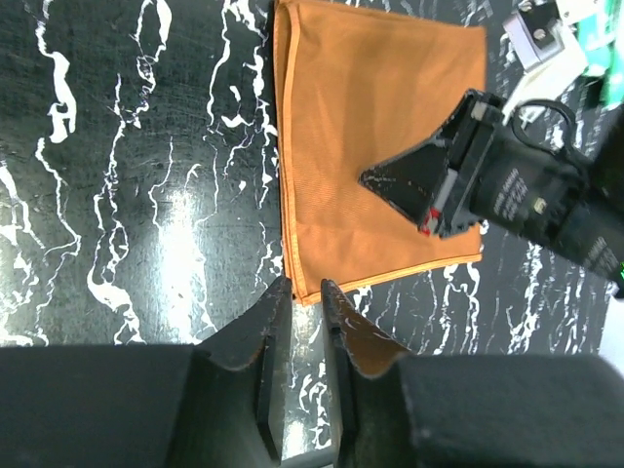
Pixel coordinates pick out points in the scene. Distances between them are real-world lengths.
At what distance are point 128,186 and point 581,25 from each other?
549 mm

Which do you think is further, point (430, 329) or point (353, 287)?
point (430, 329)

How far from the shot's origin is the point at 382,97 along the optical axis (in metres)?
0.35

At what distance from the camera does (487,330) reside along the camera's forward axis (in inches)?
19.47

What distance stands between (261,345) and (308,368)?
294 mm

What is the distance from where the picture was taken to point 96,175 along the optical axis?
24.4 cm

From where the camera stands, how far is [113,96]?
0.793ft

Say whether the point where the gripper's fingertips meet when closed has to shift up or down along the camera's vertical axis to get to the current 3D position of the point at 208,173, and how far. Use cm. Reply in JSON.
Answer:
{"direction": "up", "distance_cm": 6.7}

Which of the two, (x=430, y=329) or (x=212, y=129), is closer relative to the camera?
(x=212, y=129)

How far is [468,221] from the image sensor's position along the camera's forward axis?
27.9 cm

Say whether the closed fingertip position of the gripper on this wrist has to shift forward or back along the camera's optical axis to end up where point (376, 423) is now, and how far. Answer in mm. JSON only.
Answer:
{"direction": "back", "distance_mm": 103}

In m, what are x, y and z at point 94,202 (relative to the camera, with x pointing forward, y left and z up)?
(0.246, 0.143, 0.023)

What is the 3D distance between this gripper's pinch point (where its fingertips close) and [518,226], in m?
0.16

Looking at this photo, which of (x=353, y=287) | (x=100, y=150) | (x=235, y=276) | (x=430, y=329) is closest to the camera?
(x=100, y=150)

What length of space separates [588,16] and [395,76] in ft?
1.02

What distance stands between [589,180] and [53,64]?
0.32 metres

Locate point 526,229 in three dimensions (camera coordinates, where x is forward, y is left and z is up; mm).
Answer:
(237, -134, 5)

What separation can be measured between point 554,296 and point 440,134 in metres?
0.44

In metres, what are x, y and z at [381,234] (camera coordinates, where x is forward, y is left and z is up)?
(0.374, -0.067, 0.003)

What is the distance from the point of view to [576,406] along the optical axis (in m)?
0.03

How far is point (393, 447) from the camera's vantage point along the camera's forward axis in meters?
0.04

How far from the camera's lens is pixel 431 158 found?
11.17 inches

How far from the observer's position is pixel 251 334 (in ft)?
0.29

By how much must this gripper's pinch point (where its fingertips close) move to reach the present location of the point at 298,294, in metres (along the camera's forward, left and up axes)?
(0.185, 0.011, -0.031)

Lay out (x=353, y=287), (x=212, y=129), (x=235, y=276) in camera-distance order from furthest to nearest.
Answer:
1. (x=353, y=287)
2. (x=235, y=276)
3. (x=212, y=129)

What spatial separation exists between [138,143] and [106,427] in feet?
0.84

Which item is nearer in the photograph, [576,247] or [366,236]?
[576,247]
